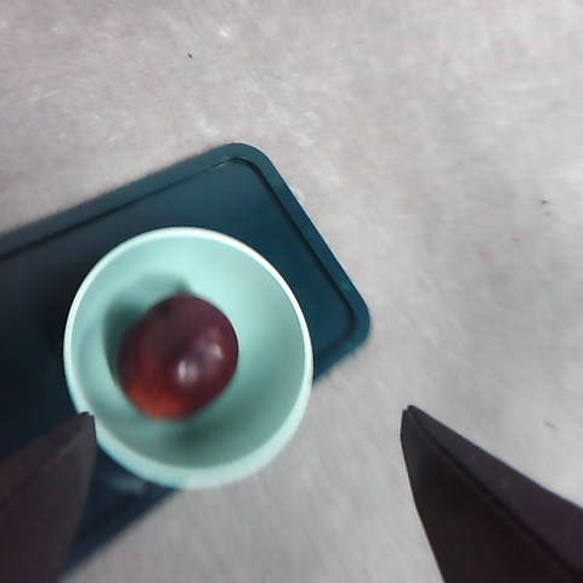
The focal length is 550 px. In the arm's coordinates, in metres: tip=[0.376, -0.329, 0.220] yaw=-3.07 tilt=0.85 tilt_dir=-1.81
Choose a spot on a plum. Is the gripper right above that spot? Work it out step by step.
Plum: pixel (179, 355)
Where the gripper would land: (133, 498)
Offset right in the picture ≈ 0.008 m
Offset up in the picture ≈ 0.060 m
Picture right, in the arm's axes = (cos(yaw), sin(yaw)) = (cos(-3.07), sin(-3.07)) = (-0.997, -0.072)
Picture up, in the arm's axes = (-sin(yaw), cos(yaw)) = (0.072, -0.997)
Move = offset right * picture right + offset up * picture up = 0.008 * (-0.997, -0.072) + 0.060 * (0.072, -0.997) = (-0.004, -0.060) m
Goal = tip + move = (0.376, -0.329) + (-0.004, -0.060) = (0.372, -0.389) m
Distance to move = sqrt((-0.004)^2 + (-0.060)^2) = 0.060 m
Lined up (within 0.02 m)? 0.060 >= 0.02, so no
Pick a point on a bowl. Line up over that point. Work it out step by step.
Bowl: pixel (266, 407)
Where the gripper would land: (133, 498)
Offset right in the picture ≈ 0.060 m
Offset up in the picture ≈ 0.042 m
Picture right, in the arm's axes = (cos(yaw), sin(yaw)) = (cos(-3.07), sin(-3.07)) = (-0.997, -0.072)
Picture up, in the arm's axes = (-sin(yaw), cos(yaw)) = (0.072, -0.997)
Move = offset right * picture right + offset up * picture up = 0.060 * (-0.997, -0.072) + 0.042 * (0.072, -0.997) = (-0.057, -0.046) m
Goal = tip + move = (0.376, -0.329) + (-0.057, -0.046) = (0.319, -0.375) m
Distance to move = sqrt((-0.057)^2 + (-0.046)^2) = 0.073 m
Lined up before the move (within 0.02 m)? 0.073 >= 0.02, so no
